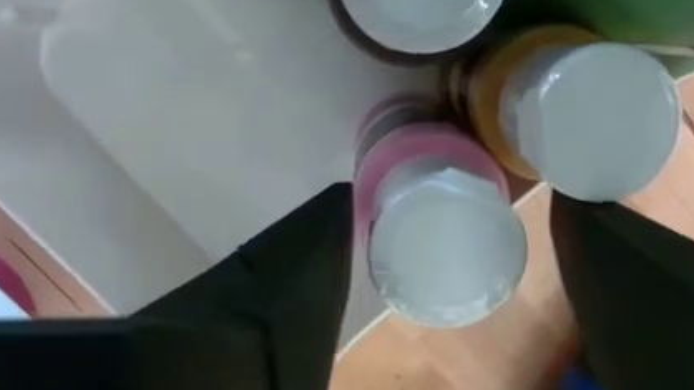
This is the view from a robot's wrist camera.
Prompt: The orange-yellow bottle at (583, 121) is to the right of the end effector, true? Return a boolean.
Response: true

Prompt: The red paint bottle at (442, 236) within 1cm of the fingers' ends? Return a boolean.
Response: false

